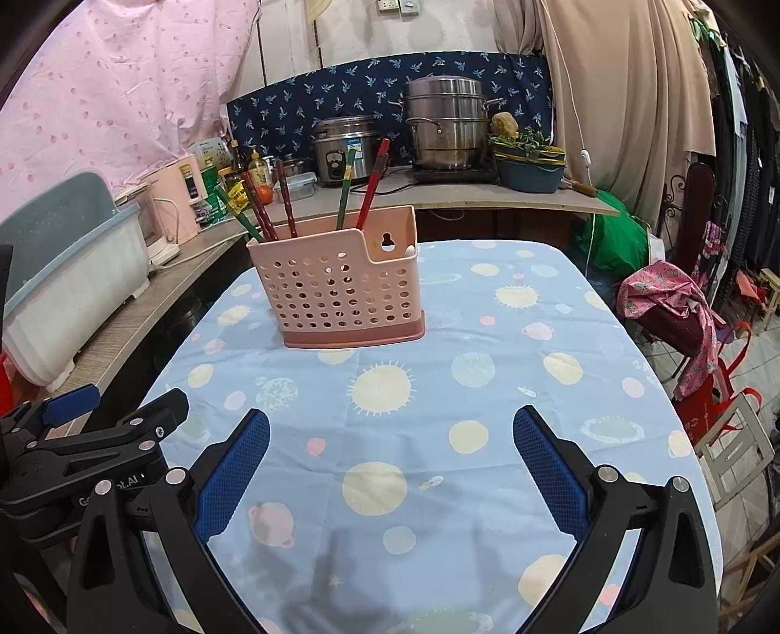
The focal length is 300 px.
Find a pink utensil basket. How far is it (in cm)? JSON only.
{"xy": [347, 287], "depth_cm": 32.1}
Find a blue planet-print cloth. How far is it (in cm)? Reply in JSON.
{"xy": [394, 509], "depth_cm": 20.8}
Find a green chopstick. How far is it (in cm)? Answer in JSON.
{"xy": [342, 201], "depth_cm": 32.2}
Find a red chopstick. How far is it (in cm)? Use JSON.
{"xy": [380, 161], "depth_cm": 29.0}
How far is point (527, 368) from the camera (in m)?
0.299
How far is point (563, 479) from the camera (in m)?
0.068
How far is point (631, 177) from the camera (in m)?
0.909
